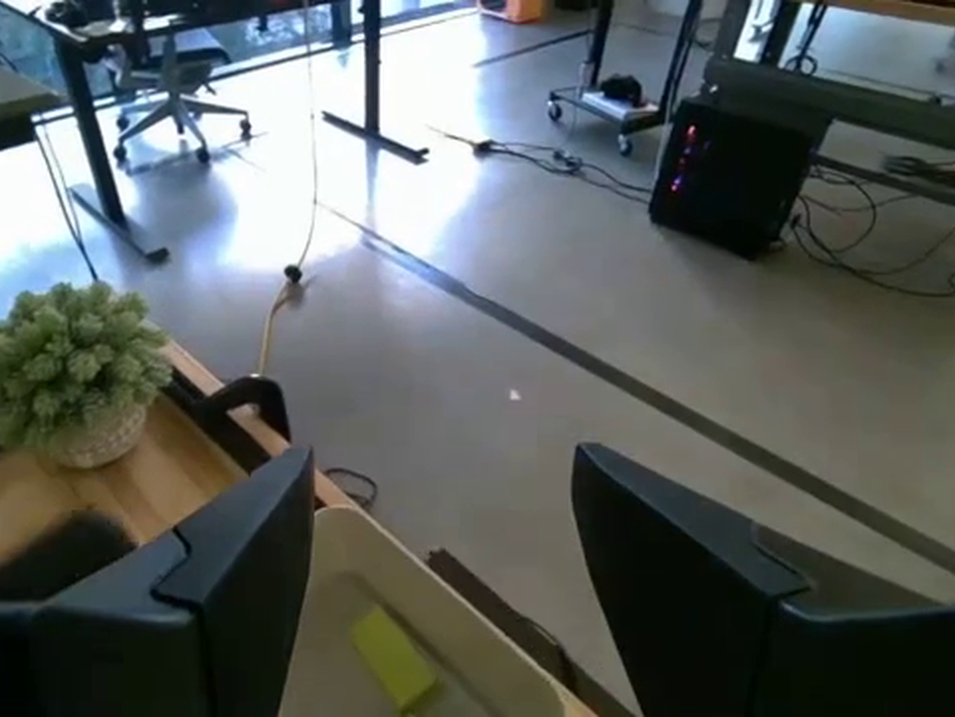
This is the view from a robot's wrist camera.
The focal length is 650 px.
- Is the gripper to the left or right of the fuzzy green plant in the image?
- Right
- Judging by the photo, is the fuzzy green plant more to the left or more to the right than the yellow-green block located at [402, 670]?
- Left
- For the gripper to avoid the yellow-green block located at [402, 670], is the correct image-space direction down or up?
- Up
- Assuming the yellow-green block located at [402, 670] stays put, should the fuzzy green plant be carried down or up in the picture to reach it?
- Down
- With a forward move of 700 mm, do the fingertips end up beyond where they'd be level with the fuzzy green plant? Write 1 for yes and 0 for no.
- 1
